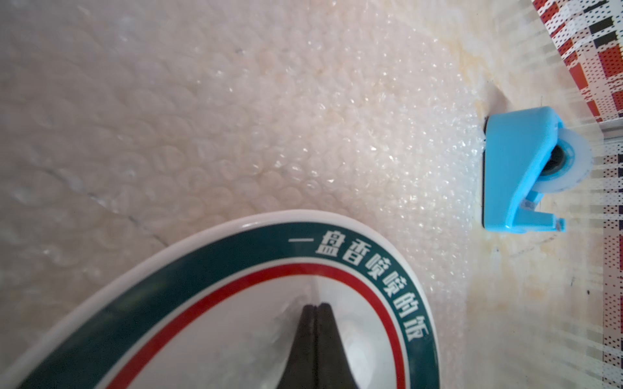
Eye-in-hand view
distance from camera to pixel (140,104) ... 7.1 cm
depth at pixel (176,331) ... 6.8 cm
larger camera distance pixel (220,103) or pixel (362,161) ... Pixel (362,161)
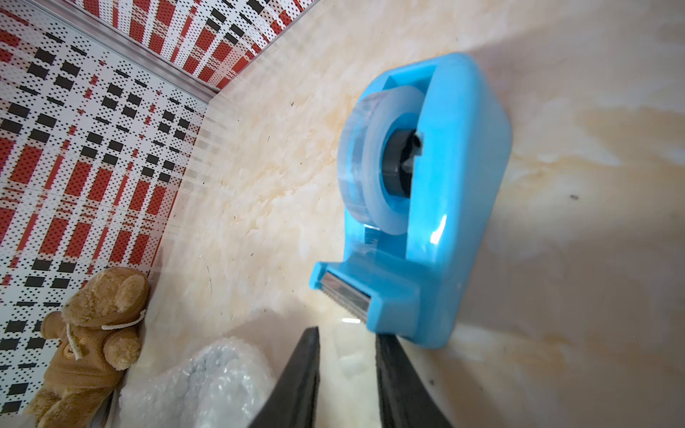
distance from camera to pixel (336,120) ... 19.7 cm
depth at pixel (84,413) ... 39.7 cm
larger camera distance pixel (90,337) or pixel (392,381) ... Pixel (90,337)
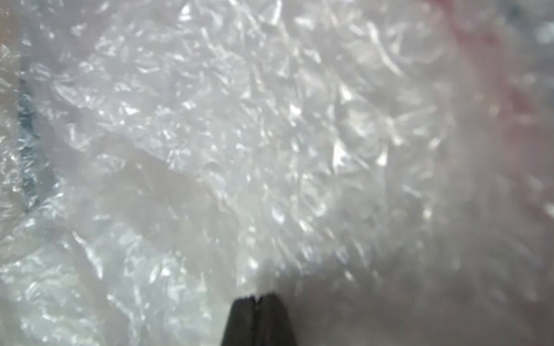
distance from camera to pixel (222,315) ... 11.2 cm
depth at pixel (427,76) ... 7.1 cm
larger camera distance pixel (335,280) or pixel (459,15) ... Pixel (335,280)
